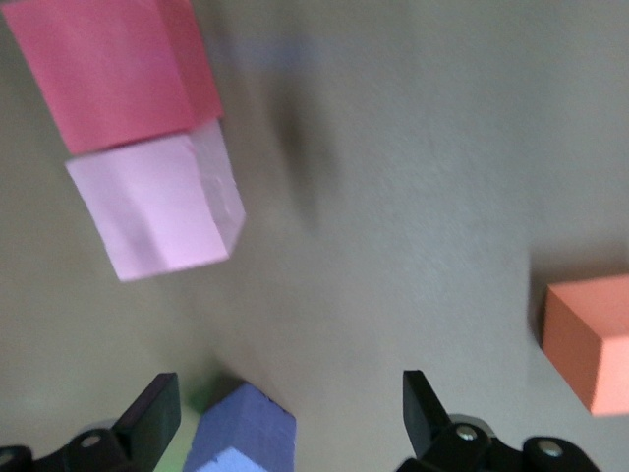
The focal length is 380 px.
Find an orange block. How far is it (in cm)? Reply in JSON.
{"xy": [586, 324], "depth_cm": 22.2}
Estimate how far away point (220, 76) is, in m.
0.210
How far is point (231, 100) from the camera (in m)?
0.215
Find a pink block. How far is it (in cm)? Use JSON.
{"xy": [162, 199], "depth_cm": 16.4}
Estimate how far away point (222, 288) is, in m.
0.264
